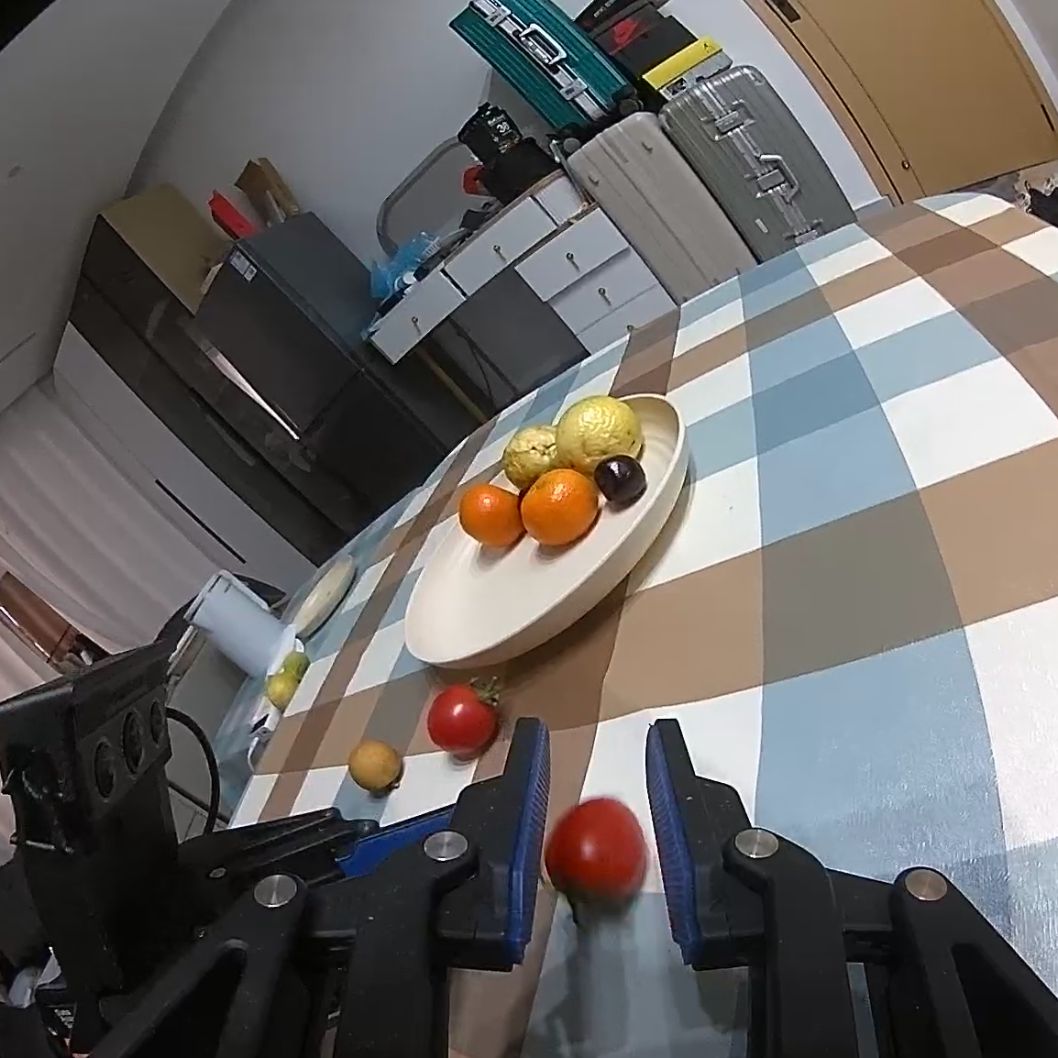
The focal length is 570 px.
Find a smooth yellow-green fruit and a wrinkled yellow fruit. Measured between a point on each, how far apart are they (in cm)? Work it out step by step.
Smooth yellow-green fruit: pixel (599, 428), depth ≈ 29.8 cm
Wrinkled yellow fruit: pixel (532, 448), depth ≈ 33.7 cm
Offset in the image plane ≈ 4.1 cm
Depth offset = 33.7 − 29.8 = 3.9 cm
Straight-line distance = √(offset in the image plane² + depth offset²) = √(4.1² + 3.9²) = 5.7 cm
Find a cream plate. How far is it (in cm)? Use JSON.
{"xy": [481, 606], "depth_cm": 32.9}
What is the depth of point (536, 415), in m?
0.554
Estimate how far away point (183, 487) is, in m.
2.696
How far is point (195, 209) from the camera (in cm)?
180.8
